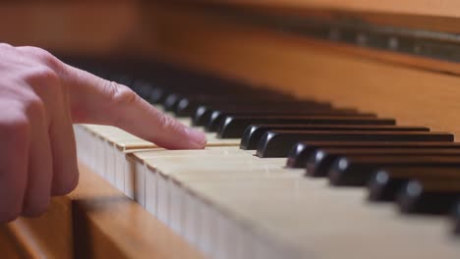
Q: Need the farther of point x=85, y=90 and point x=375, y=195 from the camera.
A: Point x=85, y=90
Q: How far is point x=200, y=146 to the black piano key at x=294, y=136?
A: Approximately 43 millimeters
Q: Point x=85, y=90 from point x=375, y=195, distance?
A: Approximately 165 millimeters
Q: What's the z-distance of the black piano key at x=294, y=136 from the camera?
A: Approximately 572 millimeters
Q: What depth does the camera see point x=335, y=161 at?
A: Approximately 508 millimeters
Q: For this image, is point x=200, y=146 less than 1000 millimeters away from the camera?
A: Yep
